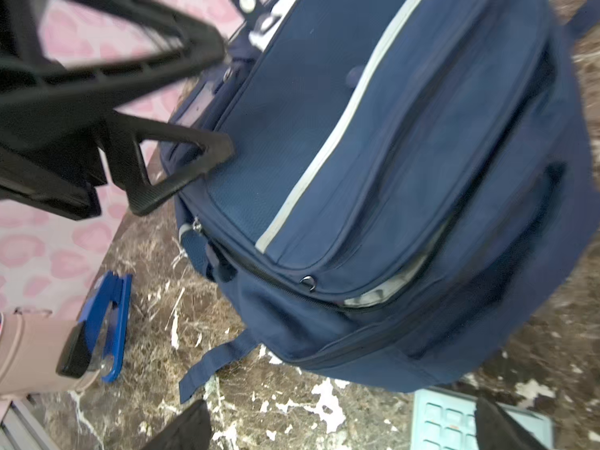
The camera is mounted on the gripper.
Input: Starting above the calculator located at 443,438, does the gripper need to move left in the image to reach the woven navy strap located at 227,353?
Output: Yes.
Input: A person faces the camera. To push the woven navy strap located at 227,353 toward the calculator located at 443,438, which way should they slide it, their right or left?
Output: Left.
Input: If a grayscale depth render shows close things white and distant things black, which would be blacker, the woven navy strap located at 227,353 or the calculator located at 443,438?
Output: The woven navy strap.
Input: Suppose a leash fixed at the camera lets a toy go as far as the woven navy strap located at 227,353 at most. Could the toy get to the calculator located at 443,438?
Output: Yes.
